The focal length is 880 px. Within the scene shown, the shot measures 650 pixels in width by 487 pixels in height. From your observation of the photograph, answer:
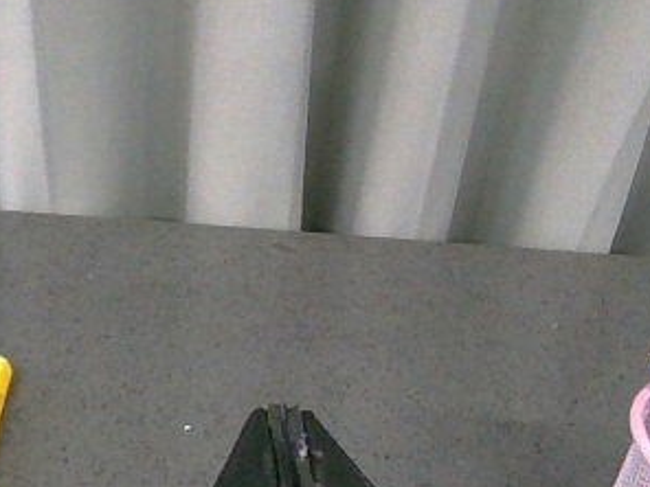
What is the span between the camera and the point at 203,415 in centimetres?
47.5

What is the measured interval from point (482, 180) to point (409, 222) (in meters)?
0.070

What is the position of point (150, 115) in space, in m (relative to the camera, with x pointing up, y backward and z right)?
(0.095, -0.643, -0.130)

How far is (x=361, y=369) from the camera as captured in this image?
0.531 meters

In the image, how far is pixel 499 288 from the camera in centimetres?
63.7

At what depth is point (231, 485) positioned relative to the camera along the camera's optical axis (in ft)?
0.267

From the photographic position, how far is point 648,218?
715 mm

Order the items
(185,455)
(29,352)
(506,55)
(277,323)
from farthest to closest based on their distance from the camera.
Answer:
(506,55), (277,323), (29,352), (185,455)

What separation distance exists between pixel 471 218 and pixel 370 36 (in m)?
0.176

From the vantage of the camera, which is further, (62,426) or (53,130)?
(53,130)

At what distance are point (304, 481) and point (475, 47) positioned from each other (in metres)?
0.555

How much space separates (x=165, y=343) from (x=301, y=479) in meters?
0.454

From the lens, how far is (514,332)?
591 millimetres

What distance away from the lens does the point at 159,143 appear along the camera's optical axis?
25.89 inches

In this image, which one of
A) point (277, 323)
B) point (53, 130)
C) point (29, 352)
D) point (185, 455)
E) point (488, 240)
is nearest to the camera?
point (185, 455)

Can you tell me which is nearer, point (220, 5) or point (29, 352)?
point (29, 352)

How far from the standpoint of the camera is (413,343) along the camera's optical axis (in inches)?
22.14

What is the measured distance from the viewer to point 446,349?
1.845ft

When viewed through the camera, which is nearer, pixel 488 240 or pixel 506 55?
pixel 506 55

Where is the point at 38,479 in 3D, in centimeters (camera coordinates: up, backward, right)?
(-11.7, -41.5, -14.1)

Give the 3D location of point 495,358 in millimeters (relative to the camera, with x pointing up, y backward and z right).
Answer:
(-71, -560, 102)

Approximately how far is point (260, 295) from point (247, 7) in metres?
0.189

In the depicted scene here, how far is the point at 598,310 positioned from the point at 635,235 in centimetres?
12.2
